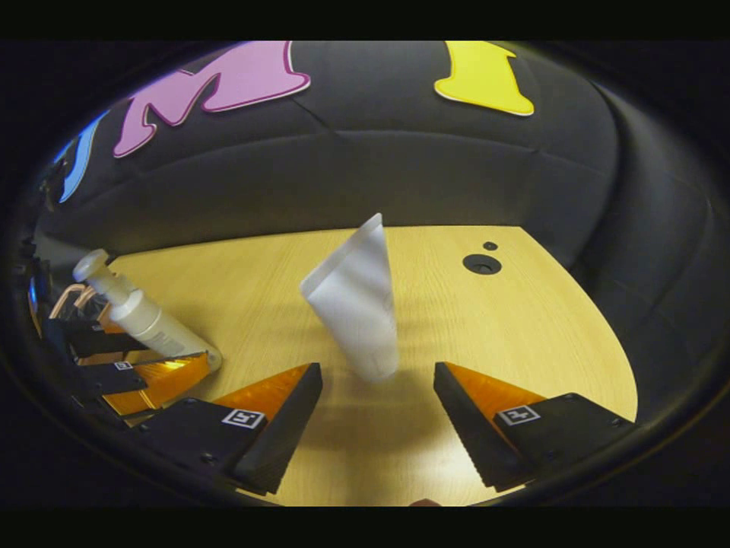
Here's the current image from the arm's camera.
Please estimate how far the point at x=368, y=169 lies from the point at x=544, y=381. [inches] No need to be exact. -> About 15 inches.
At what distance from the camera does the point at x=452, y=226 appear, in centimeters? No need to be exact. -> It's roughly 40 centimeters from the lens.
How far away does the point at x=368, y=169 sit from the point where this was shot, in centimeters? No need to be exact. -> That's 32 centimeters.
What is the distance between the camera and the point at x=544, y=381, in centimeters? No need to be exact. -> That's 14 centimeters.
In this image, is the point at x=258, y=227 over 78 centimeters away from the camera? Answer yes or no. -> No
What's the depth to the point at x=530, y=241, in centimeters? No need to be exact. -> Close to 35 centimeters.
